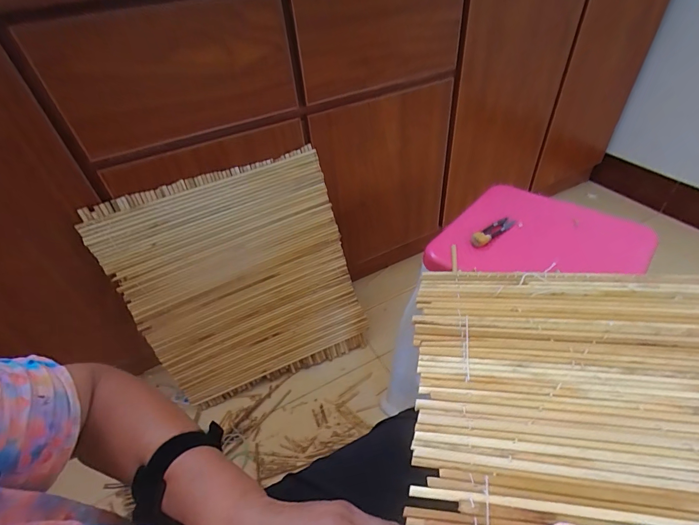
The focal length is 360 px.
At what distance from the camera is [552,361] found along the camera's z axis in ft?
0.94

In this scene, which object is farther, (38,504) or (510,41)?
(510,41)

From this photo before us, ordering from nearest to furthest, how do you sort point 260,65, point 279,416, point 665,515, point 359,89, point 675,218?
point 665,515, point 260,65, point 359,89, point 279,416, point 675,218

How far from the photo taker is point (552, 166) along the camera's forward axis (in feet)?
4.23

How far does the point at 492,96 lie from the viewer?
0.98 m

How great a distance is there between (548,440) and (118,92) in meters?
0.67

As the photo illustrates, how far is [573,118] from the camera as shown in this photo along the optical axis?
1.17 meters

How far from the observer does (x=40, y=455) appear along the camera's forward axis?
0.853 ft

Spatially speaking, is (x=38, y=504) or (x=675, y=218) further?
(x=675, y=218)

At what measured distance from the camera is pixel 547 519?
8.16 inches

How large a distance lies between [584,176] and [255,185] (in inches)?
50.60

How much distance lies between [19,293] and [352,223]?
2.261 feet

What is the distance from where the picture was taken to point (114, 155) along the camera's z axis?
1.908 feet

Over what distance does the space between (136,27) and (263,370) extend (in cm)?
68.3

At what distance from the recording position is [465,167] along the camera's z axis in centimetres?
111.3

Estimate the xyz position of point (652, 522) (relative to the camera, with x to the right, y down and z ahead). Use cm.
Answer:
(16.9, 14.5, 20.0)

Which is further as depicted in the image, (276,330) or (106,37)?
(276,330)

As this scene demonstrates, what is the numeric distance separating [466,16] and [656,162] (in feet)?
3.11

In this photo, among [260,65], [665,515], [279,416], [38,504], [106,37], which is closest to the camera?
[665,515]

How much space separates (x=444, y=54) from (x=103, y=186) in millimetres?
718

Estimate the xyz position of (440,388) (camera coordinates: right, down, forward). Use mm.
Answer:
(71, 98, 280)

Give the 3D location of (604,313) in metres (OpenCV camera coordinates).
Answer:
(0.224, 0.045, 0.315)

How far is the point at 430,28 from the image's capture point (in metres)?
0.72
